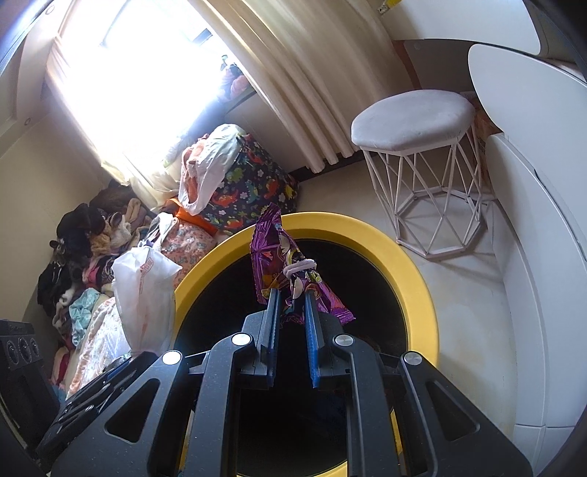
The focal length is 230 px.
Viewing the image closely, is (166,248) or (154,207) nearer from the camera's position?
(166,248)

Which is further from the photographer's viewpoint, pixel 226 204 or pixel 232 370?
pixel 226 204

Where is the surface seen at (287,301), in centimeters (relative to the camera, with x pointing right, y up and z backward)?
(-0.2, -3.3, -12.1)

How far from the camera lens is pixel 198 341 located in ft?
0.755

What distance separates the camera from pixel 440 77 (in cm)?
66.7

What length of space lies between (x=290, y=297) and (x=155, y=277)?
100 mm

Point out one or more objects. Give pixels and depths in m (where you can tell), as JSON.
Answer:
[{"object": "purple wrapper", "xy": [272, 246], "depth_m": 0.136}, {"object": "white wire-legged stool", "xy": [415, 121]}]

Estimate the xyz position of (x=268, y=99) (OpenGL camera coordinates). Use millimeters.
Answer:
(-110, 655, -893)

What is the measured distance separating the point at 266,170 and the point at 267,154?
0.132m

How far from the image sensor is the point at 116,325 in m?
0.412

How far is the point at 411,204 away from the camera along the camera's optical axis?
0.823 meters

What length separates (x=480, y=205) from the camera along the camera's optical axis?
0.498 meters

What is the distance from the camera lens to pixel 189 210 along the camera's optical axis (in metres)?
1.036

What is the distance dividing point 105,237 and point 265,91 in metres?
1.548

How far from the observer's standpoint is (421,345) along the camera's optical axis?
0.342 feet

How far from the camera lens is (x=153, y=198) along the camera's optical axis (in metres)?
1.561

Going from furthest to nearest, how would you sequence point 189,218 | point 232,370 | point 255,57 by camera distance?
point 189,218 > point 255,57 > point 232,370

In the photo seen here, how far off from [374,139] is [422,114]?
0.146m
